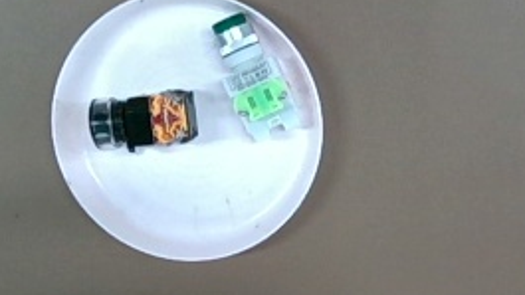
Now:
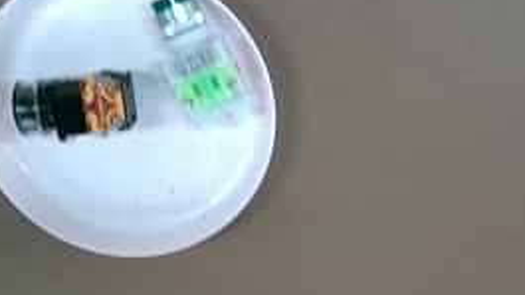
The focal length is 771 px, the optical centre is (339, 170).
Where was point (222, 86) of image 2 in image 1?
[275, 98]
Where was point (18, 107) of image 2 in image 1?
[94, 122]
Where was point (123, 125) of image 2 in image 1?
[186, 137]
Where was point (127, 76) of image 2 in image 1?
[190, 93]
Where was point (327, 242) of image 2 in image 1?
[372, 249]
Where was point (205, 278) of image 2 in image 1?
[257, 284]
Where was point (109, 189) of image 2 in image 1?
[172, 199]
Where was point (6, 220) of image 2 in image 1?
[79, 230]
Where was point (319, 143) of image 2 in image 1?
[363, 154]
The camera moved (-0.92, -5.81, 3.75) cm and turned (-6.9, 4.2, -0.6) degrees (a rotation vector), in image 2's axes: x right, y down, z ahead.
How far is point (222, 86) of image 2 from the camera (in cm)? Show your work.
Same point in image 1: (275, 98)
Lens distortion: small
Corrected for the turn = (275, 98) rotated by (6.9, -4.2, 0.6) degrees = (217, 1)
Shift in y = 1 - 86 = -85 px
Pixels from centre = 1 - 170 = -169 px
Depth = (focal length * move down - pixels from centre * move ahead) / shift = (771 * (-5.81) - (-169) * 3.75) / (-85) = (-4479.51 - (-633.75)) / (-85) = -3845.76 / (-85) = 45.2 cm
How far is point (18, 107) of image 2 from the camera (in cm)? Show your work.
Same point in image 1: (94, 122)
Lens distortion: small
Corrected for the turn = (94, 122) rotated by (6.9, -4.2, 0.6) degrees = (27, 22)
Shift in y = 22 - 107 = -85 px
Pixels from centre = 22 - 170 = -148 px
Depth = (focal length * move down - pixels from centre * move ahead) / shift = (771 * (-5.81) - (-148) * 3.75) / (-85) = (-4479.51 - (-555)) / (-85) = -3924.51 / (-85) = 46.2 cm
